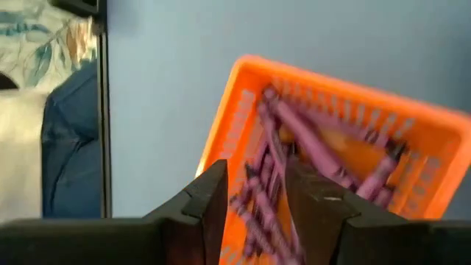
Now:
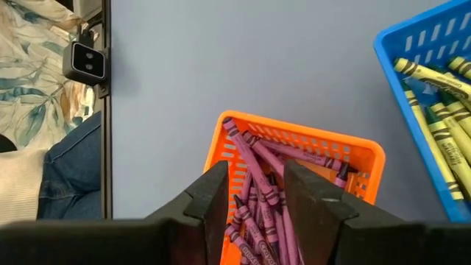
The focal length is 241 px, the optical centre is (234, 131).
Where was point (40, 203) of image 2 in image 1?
[43, 146]
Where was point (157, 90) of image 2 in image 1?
[159, 29]
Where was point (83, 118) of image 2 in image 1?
[89, 61]
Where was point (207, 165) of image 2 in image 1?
[215, 128]
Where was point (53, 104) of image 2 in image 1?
[59, 44]
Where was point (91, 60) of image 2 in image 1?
out of view
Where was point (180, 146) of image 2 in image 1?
[184, 98]
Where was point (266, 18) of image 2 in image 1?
out of view
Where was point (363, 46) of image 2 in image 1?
out of view
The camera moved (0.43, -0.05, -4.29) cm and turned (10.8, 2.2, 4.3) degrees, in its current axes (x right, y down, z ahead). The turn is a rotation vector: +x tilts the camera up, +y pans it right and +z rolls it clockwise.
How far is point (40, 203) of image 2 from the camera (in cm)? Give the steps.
Same point in image 1: (43, 146)
Lens distortion: small
With the camera's turn undone = (43, 146) rotated by (-10.8, -2.2, -4.3) degrees = (24, 210)
Disparity in x = 24 - 40 = -16 px
Pixels from centre = 24 - 234 = -210 px
Depth = (focal length × move right - pixels from centre × move ahead) / disparity = (241 × 0.43 - (-210) × (-4.29)) / (-16) = (103.63 - 900.9) / (-16) = -797.27 / (-16) = 49.8 cm
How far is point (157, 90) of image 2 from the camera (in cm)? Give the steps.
Same point in image 1: (159, 29)
Lens distortion: small
With the camera's turn undone = (159, 29) rotated by (-10.8, -2.2, -4.3) degrees = (148, 84)
Disparity in x = 148 - 157 = -9 px, too small to triangulate
Depth by eye ≈ 30.7 cm
